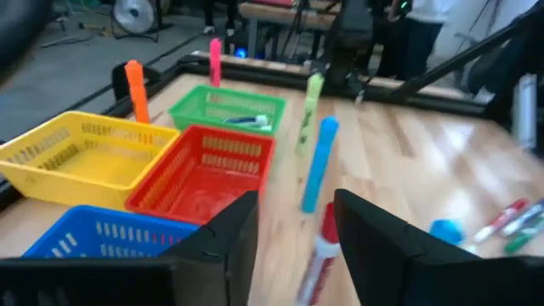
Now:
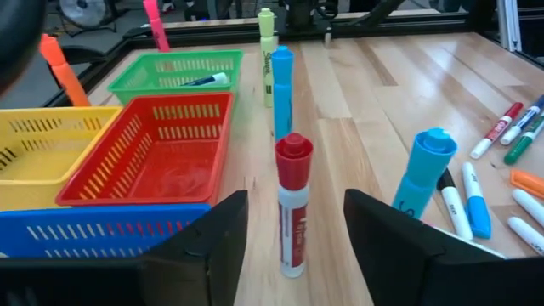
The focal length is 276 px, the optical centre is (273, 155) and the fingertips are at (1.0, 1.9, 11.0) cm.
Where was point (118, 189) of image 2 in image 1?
[164, 203]
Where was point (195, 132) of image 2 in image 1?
[234, 164]
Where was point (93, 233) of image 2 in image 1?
[140, 237]
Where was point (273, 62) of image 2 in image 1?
[322, 127]
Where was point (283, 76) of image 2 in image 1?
[328, 140]
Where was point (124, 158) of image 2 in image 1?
[173, 176]
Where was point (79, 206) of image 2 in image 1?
[138, 213]
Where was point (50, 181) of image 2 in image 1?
[120, 186]
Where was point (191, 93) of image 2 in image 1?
[240, 132]
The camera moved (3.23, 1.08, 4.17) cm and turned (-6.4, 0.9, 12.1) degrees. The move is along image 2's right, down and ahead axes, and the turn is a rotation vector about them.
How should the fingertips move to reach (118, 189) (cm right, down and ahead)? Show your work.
Same point in image 1: (164, 203)
Lens distortion: small
With the camera's turn undone = (164, 203) rotated by (6.4, -0.9, -12.1) degrees = (170, 194)
Shift in x = 170 - 118 = 52 px
Pixels from centre = 170 - 273 = -103 px
Depth = (focal length * move right - pixels from centre * move ahead) / shift = (276 * 3.23 - (-103) * 4.17) / 52 = (891.48 - (-429.51)) / 52 = 1320.99 / 52 = 25.4 cm
Right of the camera = (x - centre x) * depth / focal length = (118 - 273) * 25.4 / 276 = -14.3 cm
Down from the camera = (y - centre y) * depth / focal length = (189 - 155) * 25.4 / 276 = 3.1 cm
From the fingertips = (right, down, depth) - fingertips = (-14.3, 3.1, 25.4) - (1.0, 1.9, 11.0) = (-15.3, 1.2, 14.4) cm
Is that point where the fingertips would close? no
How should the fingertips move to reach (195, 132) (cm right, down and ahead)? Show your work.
Same point in image 1: (234, 164)
Lens distortion: small
With the camera's turn undone = (234, 164) rotated by (6.4, -0.9, -12.1) degrees = (229, 142)
Shift in x = 229 - 195 = 34 px
Pixels from centre = 229 - 273 = -44 px
Depth = (focal length * move right - pixels from centre * move ahead) / shift = (276 * 3.23 - (-44) * 4.17) / 34 = (891.48 - (-183.48)) / 34 = 1074.96 / 34 = 31.6 cm
Right of the camera = (x - centre x) * depth / focal length = (195 - 273) * 31.6 / 276 = -8.9 cm
Down from the camera = (y - centre y) * depth / focal length = (132 - 155) * 31.6 / 276 = -2.6 cm
From the fingertips = (right, down, depth) - fingertips = (-8.9, -2.6, 31.6) - (1.0, 1.9, 11.0) = (-9.9, -4.5, 20.6) cm
Is that point where the fingertips would close? no
